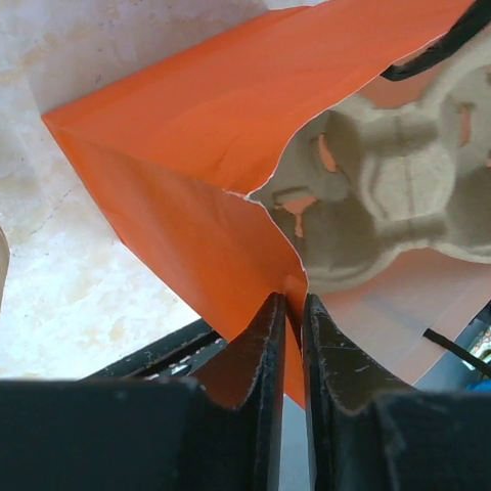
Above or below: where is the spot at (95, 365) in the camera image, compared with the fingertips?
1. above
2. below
2.
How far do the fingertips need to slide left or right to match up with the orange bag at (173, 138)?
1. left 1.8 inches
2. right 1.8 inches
1.
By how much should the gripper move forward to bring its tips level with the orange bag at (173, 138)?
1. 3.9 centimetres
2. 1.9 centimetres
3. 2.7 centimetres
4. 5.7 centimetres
4.
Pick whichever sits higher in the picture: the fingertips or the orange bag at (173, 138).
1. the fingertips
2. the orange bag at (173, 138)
2.
